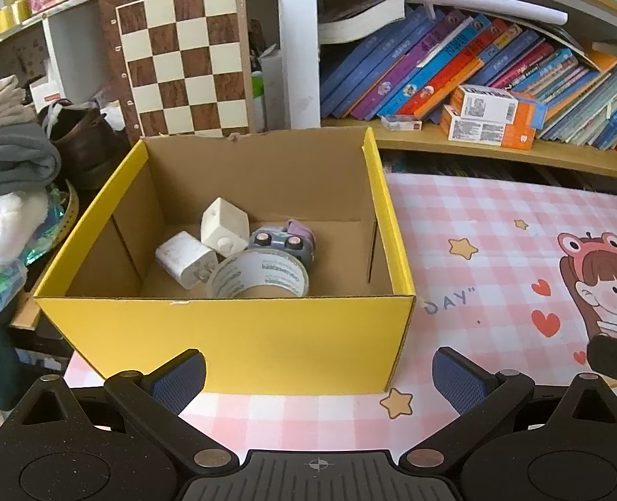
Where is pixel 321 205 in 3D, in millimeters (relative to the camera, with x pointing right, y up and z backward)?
(14, 50, -395)

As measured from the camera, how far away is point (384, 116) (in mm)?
520

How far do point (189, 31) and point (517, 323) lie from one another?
0.421 m

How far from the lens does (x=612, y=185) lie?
0.526 metres

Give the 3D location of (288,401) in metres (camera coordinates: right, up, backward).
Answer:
(-0.016, -0.114, -0.259)

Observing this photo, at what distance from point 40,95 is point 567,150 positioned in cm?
98.1

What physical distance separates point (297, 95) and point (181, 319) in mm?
337

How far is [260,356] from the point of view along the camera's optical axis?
0.725ft

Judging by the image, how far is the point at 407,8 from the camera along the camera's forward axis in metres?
0.416

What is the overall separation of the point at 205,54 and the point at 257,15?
342 mm

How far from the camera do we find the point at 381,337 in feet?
0.672

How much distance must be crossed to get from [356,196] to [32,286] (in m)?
0.388

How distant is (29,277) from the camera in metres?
0.322

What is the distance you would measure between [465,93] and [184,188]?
0.386 meters

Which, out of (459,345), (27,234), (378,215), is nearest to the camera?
(378,215)

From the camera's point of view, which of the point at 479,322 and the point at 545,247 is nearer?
the point at 479,322

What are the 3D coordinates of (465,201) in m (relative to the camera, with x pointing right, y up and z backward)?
(0.205, 0.066, -0.443)

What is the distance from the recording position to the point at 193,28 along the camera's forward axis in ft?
0.950

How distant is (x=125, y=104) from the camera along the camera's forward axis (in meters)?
0.340

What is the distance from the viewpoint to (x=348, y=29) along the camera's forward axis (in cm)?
40.4

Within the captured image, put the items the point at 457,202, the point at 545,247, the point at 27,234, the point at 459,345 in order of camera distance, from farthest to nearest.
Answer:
the point at 457,202, the point at 545,247, the point at 27,234, the point at 459,345

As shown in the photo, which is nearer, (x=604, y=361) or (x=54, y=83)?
(x=604, y=361)

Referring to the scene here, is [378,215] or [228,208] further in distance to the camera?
[228,208]
